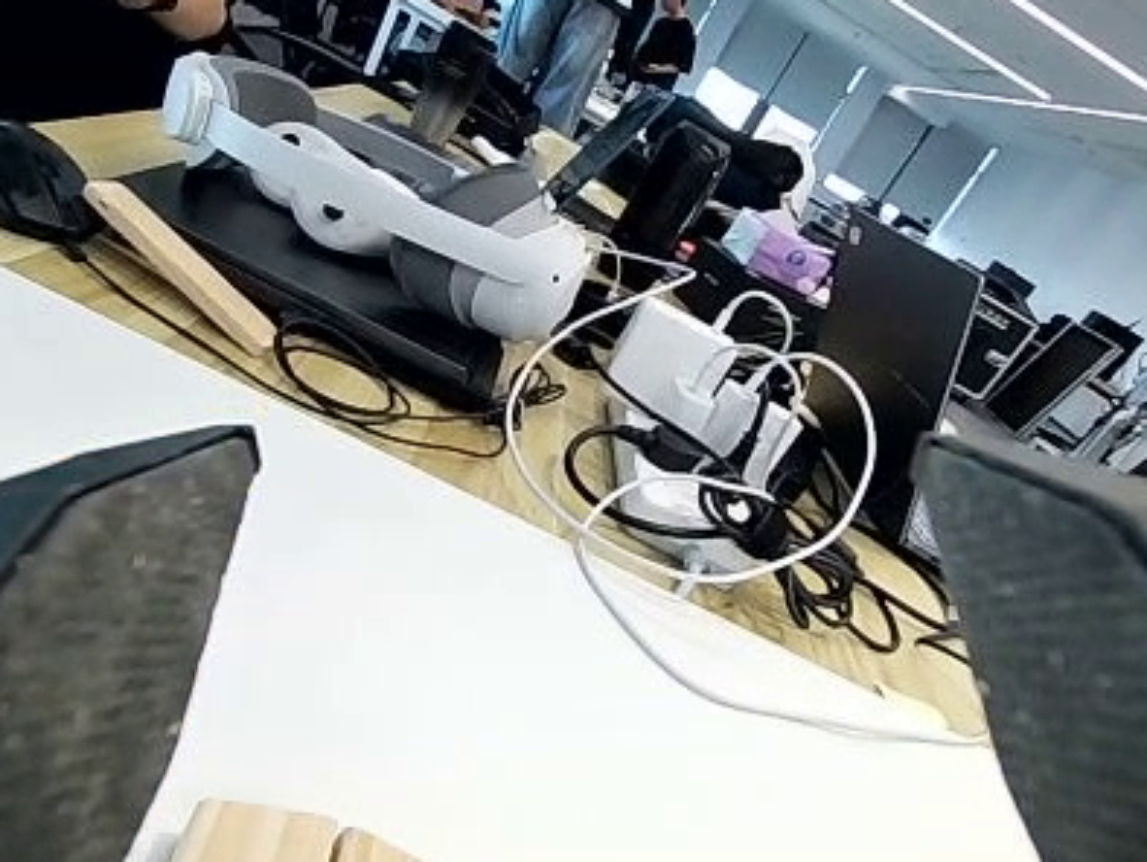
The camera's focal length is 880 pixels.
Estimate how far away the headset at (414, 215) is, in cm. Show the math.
Physical size ≈ 27.2 cm
Opposite edges: (164, 116), (581, 281)
Apparent size = √((581 - 164)² + (281 - 116)²) = 448 px
Distance from the camera = focal length × physical size / apparent size = 880 × 27.2 / 448 = 53.4 cm
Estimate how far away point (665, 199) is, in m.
1.164
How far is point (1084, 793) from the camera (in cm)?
6.8
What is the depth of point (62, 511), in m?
0.066
